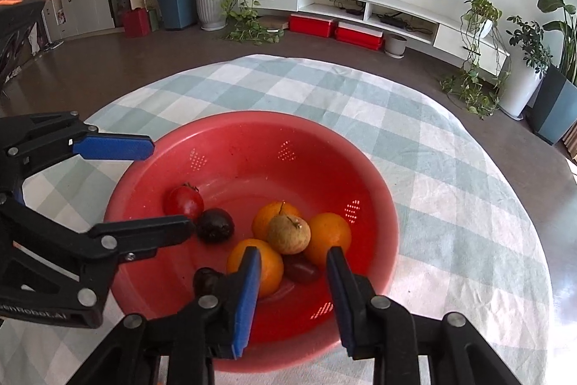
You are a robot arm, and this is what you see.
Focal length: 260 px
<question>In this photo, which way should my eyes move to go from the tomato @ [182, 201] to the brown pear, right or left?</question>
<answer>Right.</answer>
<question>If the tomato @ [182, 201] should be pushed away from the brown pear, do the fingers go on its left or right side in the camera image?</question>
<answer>Right.</answer>
